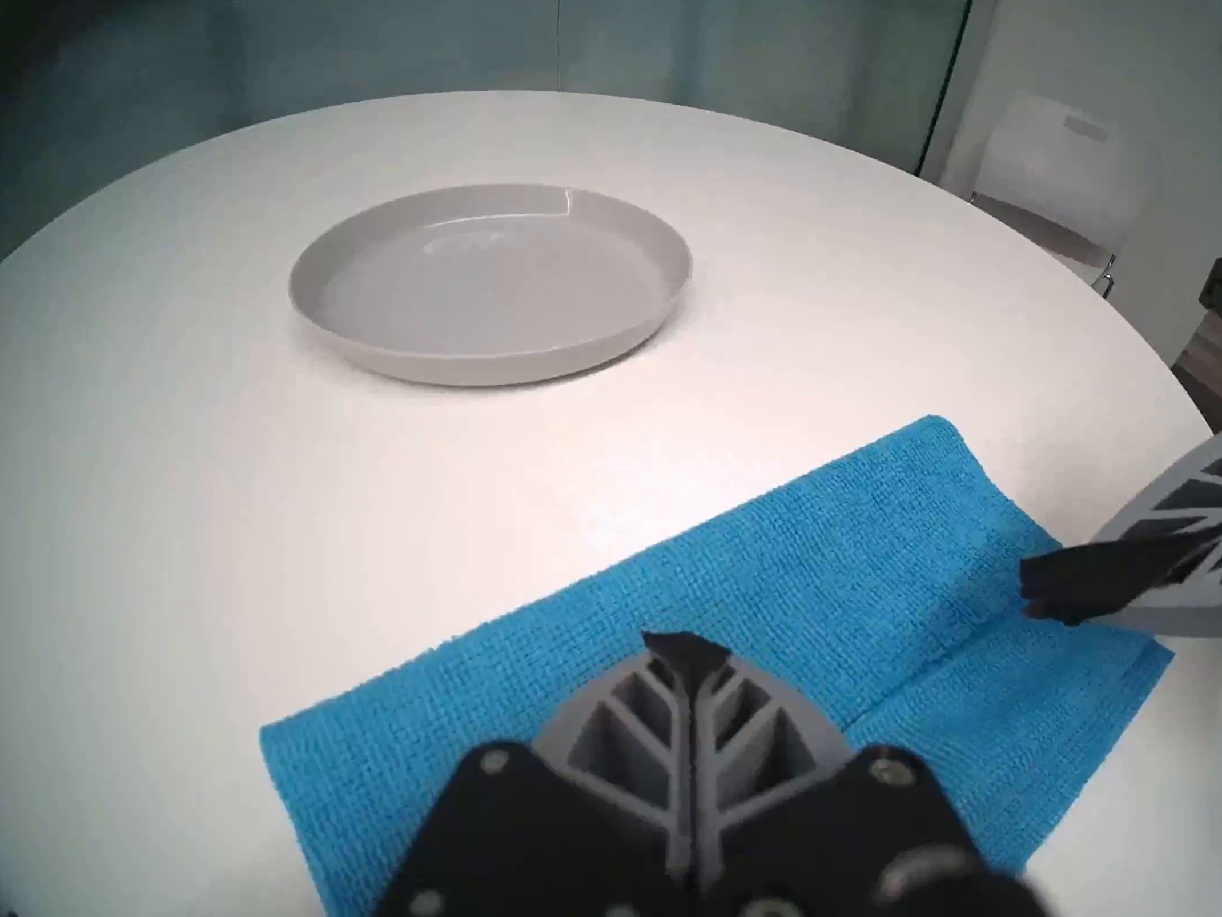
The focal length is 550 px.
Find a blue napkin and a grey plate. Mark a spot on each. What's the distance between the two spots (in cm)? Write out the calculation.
Blue napkin: pixel (862, 579), depth: about 16.7 cm
Grey plate: pixel (477, 284), depth: about 26.3 cm
Difference across the image: about 20.5 cm
Depth difference = 26.3 - 16.7 = 9.6 cm
Total distance = sqrt(difference across the image^2 + depth difference^2) = sqrt(20.5^2 + 9.6^2) = 22.6 cm
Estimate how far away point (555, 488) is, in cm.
18.2
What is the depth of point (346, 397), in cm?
20.0
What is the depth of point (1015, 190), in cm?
138.0
